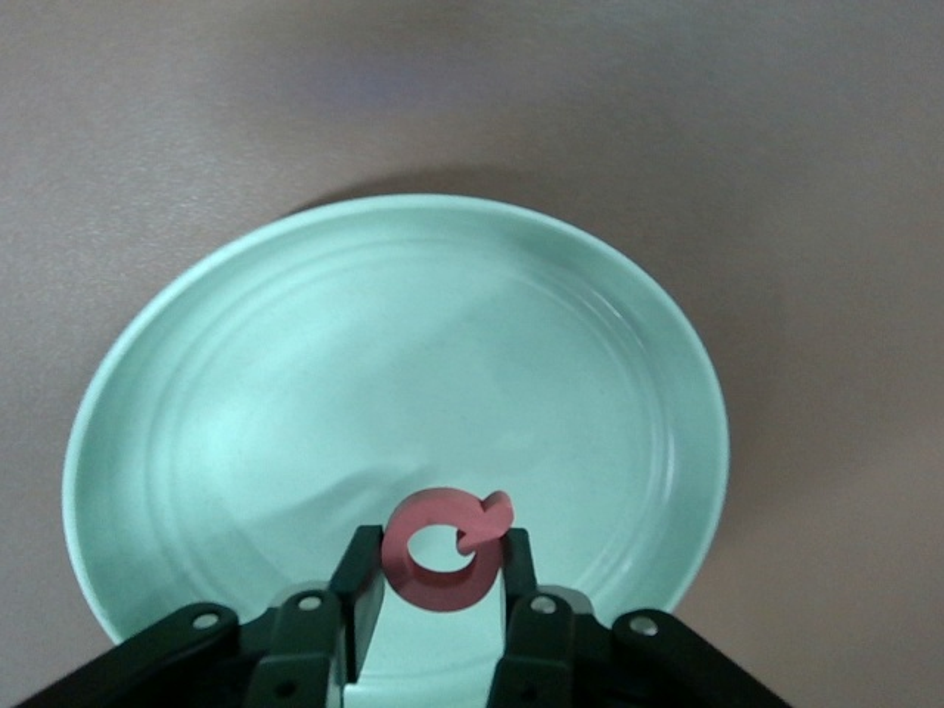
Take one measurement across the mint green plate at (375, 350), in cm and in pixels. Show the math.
Physical size ≈ 18.3 cm
Edges: (75, 424), (721, 400)
Apparent size = sqrt((721 - 75)^2 + (424 - 400)^2) = 646 px
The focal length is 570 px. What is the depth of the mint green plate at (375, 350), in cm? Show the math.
Distance = focal length * physical size / apparent size = 570 * 18.3 / 646 = 16.1 cm
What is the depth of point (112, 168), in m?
0.151
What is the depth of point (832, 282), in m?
0.201
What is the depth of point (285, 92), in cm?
15.1
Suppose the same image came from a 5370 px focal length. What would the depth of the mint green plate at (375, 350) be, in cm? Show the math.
Distance = focal length * physical size / apparent size = 5370 * 18.3 / 646 = 152.1 cm
